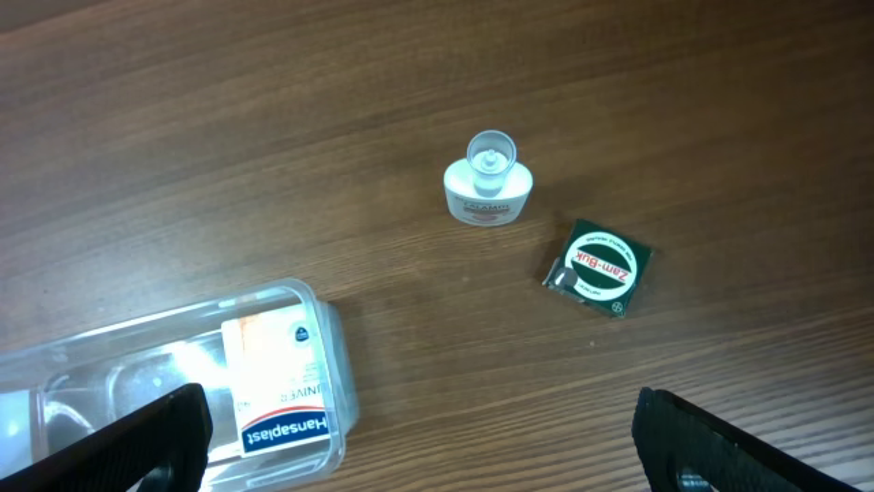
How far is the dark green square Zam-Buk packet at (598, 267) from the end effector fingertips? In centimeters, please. About 29.7cm.
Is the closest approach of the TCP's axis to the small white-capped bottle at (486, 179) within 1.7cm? No.
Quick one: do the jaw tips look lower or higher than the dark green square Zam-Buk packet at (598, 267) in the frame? Lower.
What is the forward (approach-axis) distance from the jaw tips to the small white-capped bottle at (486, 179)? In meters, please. About 0.208m.
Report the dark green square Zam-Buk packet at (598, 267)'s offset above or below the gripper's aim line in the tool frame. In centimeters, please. 9.5cm down.
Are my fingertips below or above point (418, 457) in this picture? Above.
